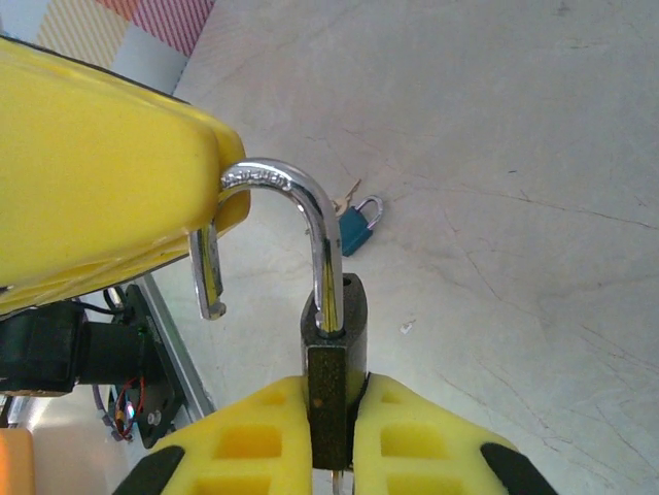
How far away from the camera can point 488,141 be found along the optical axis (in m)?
0.222

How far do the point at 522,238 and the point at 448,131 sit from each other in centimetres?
8.2

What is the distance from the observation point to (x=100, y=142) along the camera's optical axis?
2.24 inches

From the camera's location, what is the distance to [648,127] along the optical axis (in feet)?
0.562

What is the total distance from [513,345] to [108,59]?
24.27 inches

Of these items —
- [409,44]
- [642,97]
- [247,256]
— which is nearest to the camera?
[642,97]

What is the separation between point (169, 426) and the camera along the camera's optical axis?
0.375 meters

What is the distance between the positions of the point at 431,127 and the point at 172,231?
0.221 meters

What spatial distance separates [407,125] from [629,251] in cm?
14.7

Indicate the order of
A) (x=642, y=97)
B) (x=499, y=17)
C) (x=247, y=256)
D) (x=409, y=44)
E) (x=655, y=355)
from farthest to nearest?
1. (x=247, y=256)
2. (x=409, y=44)
3. (x=499, y=17)
4. (x=642, y=97)
5. (x=655, y=355)

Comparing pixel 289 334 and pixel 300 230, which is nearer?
pixel 289 334

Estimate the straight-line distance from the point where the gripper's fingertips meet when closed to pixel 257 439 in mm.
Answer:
26

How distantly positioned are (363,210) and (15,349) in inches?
12.02

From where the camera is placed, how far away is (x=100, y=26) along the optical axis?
0.535 meters

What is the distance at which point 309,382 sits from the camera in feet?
0.242

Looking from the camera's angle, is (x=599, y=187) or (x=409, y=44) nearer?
(x=599, y=187)

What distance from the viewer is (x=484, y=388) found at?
0.193 metres

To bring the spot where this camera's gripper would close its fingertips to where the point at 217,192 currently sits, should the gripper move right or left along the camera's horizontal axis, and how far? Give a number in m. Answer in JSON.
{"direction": "left", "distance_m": 0.018}

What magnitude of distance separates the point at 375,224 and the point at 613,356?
0.144 metres

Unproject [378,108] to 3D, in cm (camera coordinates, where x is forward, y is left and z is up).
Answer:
(28.6, -3.8, 9.9)

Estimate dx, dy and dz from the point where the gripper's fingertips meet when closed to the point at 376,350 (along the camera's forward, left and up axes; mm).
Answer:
(148, -29, -25)

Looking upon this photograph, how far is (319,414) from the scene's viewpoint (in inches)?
2.91

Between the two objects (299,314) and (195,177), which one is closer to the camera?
(195,177)

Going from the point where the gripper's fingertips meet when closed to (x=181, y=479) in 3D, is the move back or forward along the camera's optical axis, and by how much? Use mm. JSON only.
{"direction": "back", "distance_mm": 37}

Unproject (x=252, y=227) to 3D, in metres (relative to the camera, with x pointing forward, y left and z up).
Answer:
(0.359, 0.064, 0.019)

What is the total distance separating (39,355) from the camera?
1.114ft

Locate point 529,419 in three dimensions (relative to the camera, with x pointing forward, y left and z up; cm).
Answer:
(17.6, -9.0, -7.5)
